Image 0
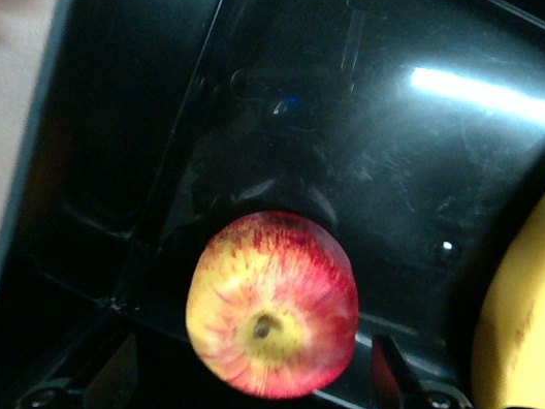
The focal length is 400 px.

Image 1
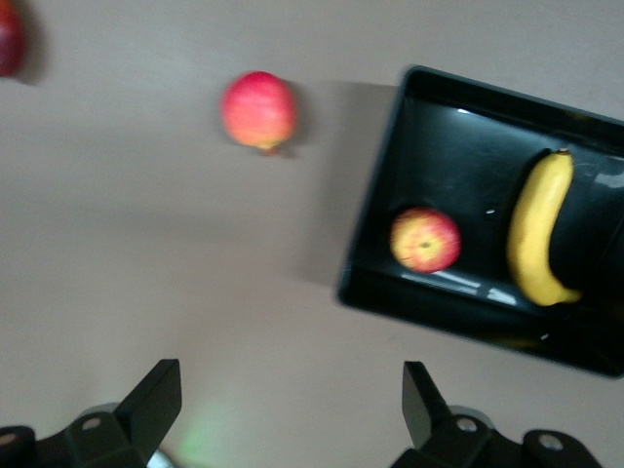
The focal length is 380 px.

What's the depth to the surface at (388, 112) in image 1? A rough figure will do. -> 0.43 metres
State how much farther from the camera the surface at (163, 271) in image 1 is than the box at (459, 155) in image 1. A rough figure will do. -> 0.08 metres
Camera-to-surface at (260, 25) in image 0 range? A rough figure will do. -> 0.18 metres
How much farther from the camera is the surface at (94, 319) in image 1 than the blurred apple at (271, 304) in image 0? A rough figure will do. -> 0.41 metres
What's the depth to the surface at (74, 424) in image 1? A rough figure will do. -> 0.10 metres
